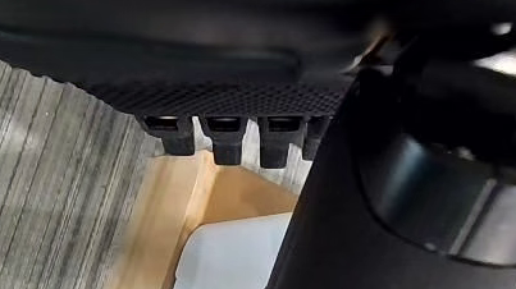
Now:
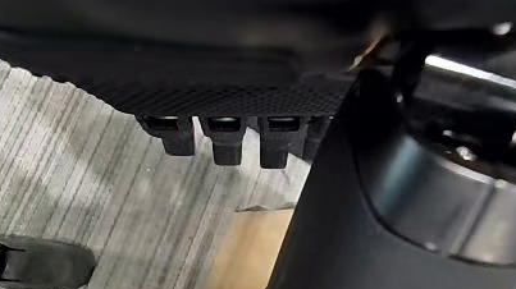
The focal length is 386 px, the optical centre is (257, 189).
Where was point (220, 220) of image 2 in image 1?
[136, 167]
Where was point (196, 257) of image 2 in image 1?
[112, 206]
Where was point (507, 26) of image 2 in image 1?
on the gripper
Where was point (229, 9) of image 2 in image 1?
on the gripper
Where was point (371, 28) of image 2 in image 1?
on the gripper
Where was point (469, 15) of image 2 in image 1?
on the gripper
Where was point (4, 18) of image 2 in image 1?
on the gripper
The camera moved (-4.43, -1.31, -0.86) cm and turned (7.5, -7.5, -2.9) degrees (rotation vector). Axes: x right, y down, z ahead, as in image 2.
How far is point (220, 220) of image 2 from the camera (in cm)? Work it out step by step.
Same point in image 1: (136, 167)
Lens distortion: small
Without the rotation = (136, 167) rotated by (-7.5, 7.5, 2.9) degrees = (190, 213)
Shift in x = 190 - 220 = -30 px
Pixels from centre = 190 - 257 = -67 px
Depth = (focal length * move right - pixels from centre * move ahead) / shift = (386 * (-4.43) - (-67) * (-0.86)) / (-30) = (-1709.98 - 57.62) / (-30) = -1767.6 / (-30) = 58.9 cm
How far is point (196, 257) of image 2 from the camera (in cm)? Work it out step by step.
Same point in image 1: (112, 206)
Lens distortion: small
Without the rotation = (112, 206) rotated by (-7.5, 7.5, 2.9) degrees = (164, 250)
Shift in x = 164 - 196 = -32 px
Pixels from centre = 164 - 257 = -93 px
Depth = (focal length * move right - pixels from centre * move ahead) / shift = (386 * (-4.43) - (-93) * (-0.86)) / (-32) = (-1709.98 - 79.98) / (-32) = -1789.96 / (-32) = 55.9 cm
